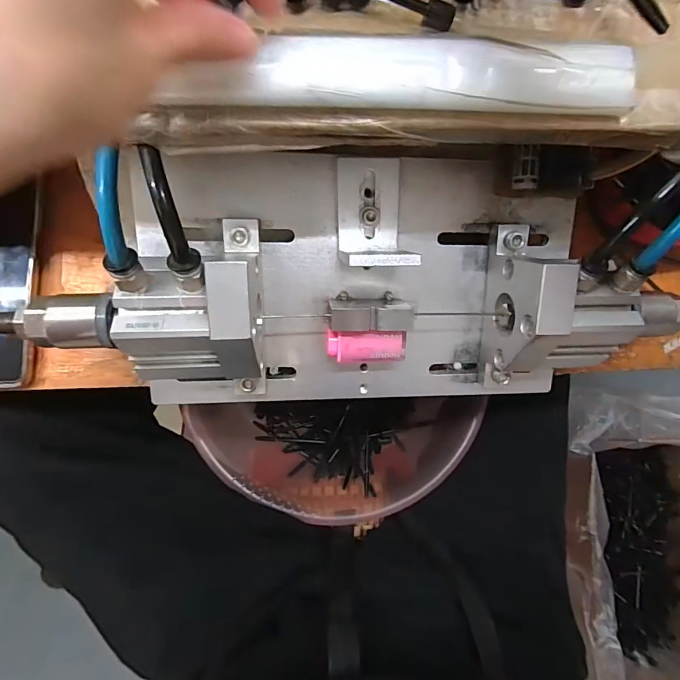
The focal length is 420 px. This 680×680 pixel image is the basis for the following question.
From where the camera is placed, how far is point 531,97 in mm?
162

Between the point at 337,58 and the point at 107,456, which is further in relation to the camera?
the point at 107,456

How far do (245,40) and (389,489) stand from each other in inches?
19.18

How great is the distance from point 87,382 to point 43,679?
1.331 m

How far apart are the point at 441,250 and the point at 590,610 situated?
60.7 centimetres

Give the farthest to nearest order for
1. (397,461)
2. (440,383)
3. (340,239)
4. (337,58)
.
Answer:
(397,461) → (440,383) → (340,239) → (337,58)

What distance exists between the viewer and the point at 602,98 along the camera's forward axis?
16.5cm

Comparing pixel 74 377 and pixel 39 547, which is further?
pixel 39 547

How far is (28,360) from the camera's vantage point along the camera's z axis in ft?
0.948

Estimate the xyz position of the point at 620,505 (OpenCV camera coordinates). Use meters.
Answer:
(0.564, 0.330, 0.835)

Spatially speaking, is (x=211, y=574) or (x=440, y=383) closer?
(x=440, y=383)

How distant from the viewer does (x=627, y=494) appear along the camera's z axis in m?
0.830

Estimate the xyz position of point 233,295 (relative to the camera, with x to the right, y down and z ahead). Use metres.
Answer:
(-0.049, -0.022, 0.198)

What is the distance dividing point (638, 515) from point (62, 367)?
1.012 metres

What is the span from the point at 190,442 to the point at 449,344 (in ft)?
0.920

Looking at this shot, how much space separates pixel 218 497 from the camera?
1.395 feet

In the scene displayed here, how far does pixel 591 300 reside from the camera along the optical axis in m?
0.232

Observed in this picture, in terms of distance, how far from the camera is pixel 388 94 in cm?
16.2

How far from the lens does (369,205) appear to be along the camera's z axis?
25.1 cm

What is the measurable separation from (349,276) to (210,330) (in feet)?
0.332

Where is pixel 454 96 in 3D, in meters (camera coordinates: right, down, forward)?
(0.046, -0.098, 0.163)

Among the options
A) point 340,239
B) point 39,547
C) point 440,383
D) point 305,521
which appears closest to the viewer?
point 340,239

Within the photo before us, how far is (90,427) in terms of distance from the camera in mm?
377
